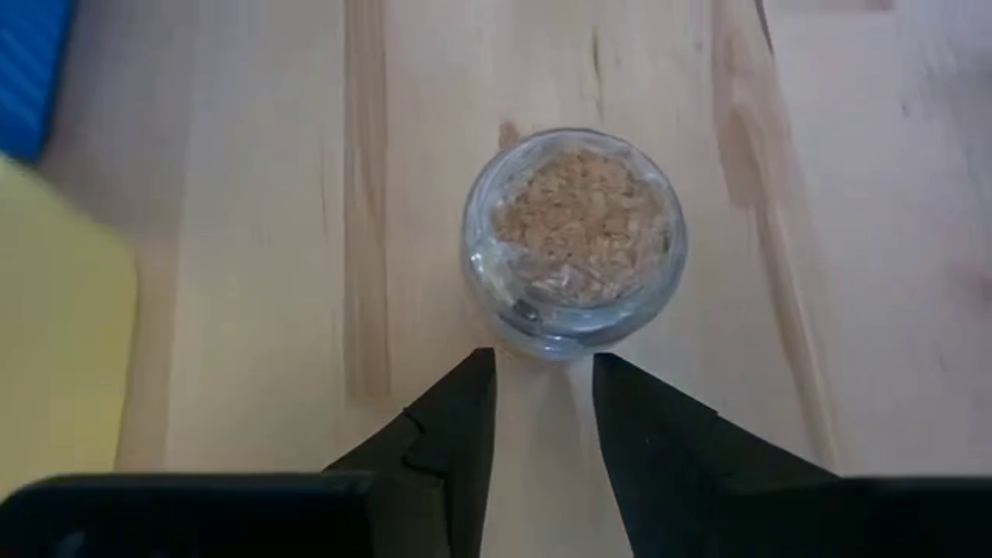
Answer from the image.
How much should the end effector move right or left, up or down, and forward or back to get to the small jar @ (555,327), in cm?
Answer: right 0.1 centimeters, up 1.2 centimeters, back 0.3 centimeters
